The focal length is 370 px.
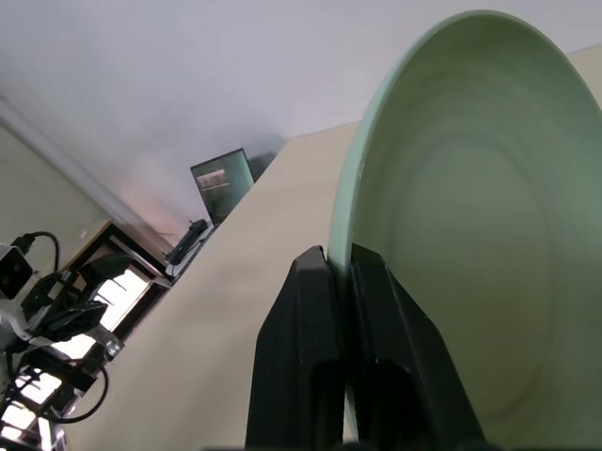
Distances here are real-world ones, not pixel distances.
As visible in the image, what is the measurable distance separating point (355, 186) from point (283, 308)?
0.032 meters

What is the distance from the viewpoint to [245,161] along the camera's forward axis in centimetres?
97.4

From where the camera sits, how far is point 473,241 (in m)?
0.148

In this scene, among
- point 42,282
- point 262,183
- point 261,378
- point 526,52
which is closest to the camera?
point 261,378

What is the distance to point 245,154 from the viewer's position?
0.977m

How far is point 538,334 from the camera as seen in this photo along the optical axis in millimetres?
162

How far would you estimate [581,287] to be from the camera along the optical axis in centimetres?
17.0

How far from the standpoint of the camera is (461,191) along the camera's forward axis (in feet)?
0.478

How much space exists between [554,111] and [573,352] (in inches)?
4.12

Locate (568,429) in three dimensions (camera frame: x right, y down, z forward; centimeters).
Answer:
(10.2, 7.6, 13.9)

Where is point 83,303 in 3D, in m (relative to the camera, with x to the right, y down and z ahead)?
(-0.218, 0.078, 0.377)

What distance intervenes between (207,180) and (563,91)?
104.7cm

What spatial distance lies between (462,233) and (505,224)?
32mm

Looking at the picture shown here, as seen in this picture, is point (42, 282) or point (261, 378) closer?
point (261, 378)

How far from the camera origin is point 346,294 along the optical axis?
79mm

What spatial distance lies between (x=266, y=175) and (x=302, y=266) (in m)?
0.791

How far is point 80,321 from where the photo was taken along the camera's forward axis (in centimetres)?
36.1

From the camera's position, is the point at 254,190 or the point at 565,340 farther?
the point at 254,190

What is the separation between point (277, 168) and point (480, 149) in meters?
0.708

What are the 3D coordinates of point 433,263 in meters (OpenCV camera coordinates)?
(0.049, 0.013, 0.132)

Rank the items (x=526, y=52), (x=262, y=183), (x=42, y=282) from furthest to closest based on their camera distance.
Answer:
(x=262, y=183), (x=42, y=282), (x=526, y=52)

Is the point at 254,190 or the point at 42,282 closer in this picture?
the point at 42,282

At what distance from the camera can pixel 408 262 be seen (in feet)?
0.413
